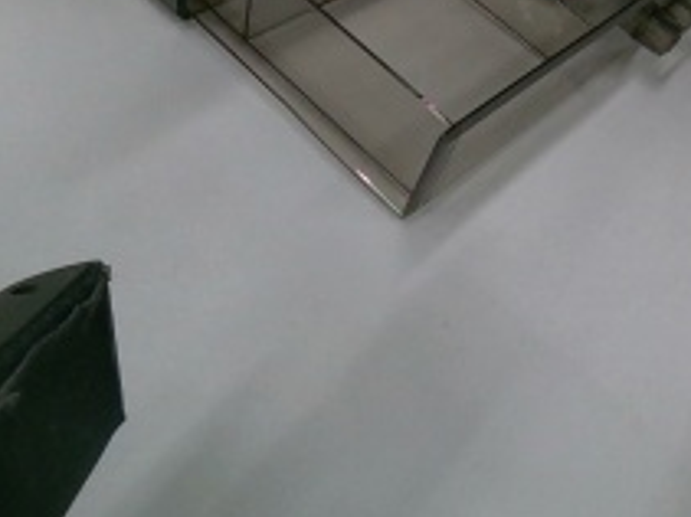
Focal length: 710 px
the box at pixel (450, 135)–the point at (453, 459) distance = 65 mm
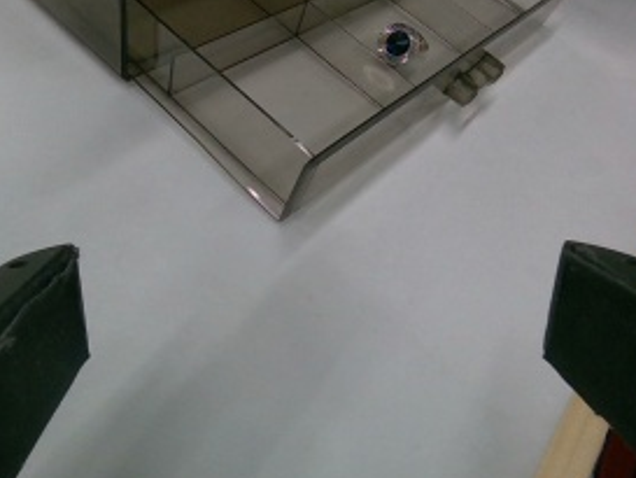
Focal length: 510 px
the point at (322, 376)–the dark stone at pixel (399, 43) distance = 158 mm
